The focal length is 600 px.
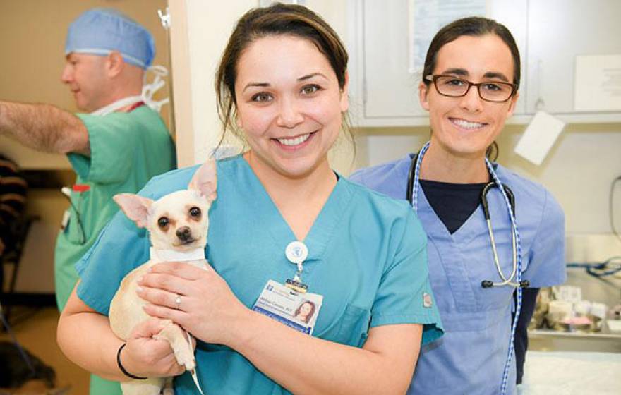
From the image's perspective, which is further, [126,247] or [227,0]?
[227,0]

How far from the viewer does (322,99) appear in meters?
1.02

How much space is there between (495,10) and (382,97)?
21.5 inches

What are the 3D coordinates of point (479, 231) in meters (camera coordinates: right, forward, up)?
(0.42, 1.47, -0.08)

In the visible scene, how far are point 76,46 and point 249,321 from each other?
70.2 inches

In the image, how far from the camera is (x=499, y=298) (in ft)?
4.72

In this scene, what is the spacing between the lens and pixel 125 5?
443cm

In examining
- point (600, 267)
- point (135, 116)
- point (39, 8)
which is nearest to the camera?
point (135, 116)

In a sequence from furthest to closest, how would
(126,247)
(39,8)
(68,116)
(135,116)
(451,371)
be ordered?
(39,8)
(135,116)
(68,116)
(451,371)
(126,247)

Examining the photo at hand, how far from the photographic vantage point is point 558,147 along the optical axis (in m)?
2.75

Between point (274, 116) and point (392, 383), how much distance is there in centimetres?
48

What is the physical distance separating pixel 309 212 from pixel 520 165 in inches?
77.2

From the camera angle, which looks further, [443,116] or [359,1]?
[359,1]

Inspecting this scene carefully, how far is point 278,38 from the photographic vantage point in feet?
3.30

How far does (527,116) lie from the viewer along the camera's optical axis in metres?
2.36

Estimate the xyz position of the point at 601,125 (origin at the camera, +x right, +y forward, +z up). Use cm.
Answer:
(130, 268, 32)

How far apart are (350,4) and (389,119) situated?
49 centimetres

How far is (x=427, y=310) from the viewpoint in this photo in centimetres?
106

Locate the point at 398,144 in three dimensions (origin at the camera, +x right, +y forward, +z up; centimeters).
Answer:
(42, 289, 25)

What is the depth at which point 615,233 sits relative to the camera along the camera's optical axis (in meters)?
2.75

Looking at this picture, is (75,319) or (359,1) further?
(359,1)

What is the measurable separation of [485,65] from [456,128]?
0.52 feet

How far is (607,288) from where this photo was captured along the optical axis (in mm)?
2533
